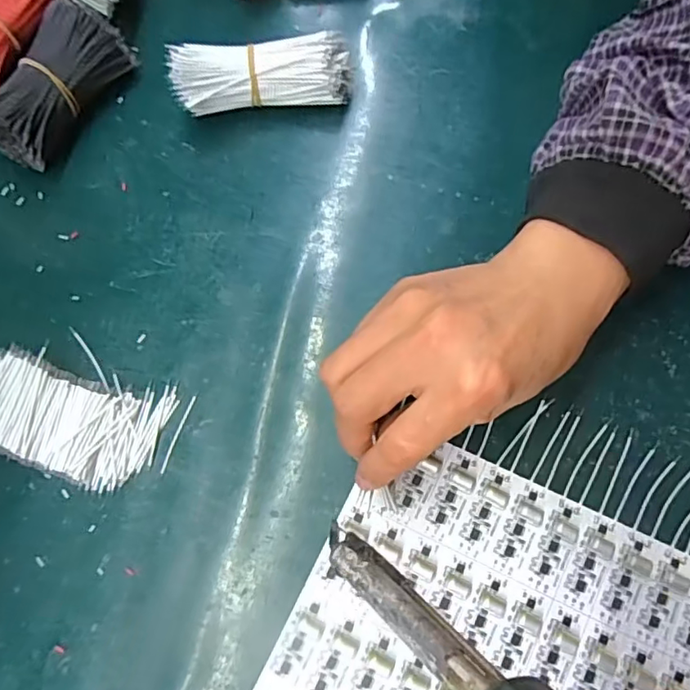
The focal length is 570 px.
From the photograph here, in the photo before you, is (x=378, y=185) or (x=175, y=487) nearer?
(x=175, y=487)

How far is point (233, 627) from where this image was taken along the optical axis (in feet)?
0.85

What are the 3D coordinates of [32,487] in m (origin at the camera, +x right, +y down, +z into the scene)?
(-0.154, 0.072, 0.286)

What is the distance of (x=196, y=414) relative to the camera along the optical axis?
0.30 meters

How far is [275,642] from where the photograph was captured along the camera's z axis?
0.25 m

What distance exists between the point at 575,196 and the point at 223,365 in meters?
0.19

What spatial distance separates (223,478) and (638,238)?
22.0cm

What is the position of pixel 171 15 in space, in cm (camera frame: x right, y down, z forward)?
(-10.7, -20.3, 39.0)

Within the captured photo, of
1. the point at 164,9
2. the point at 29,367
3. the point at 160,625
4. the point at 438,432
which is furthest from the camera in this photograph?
the point at 164,9

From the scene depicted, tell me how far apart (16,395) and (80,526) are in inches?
2.84

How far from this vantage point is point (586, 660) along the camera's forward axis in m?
0.24

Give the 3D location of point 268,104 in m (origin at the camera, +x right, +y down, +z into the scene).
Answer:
(-0.043, -0.135, 0.348)

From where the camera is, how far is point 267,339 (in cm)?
30.7

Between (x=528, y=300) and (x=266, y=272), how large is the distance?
148 millimetres

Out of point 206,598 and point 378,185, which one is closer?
point 206,598

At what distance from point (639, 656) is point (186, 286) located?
0.29m

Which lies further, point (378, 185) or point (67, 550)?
point (378, 185)

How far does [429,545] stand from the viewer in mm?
264

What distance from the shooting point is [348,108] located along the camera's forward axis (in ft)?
1.17

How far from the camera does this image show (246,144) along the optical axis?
0.35m

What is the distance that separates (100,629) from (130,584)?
2.3 centimetres

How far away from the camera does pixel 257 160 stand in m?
0.34

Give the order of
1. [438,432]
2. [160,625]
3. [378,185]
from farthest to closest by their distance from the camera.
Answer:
[378,185] → [160,625] → [438,432]
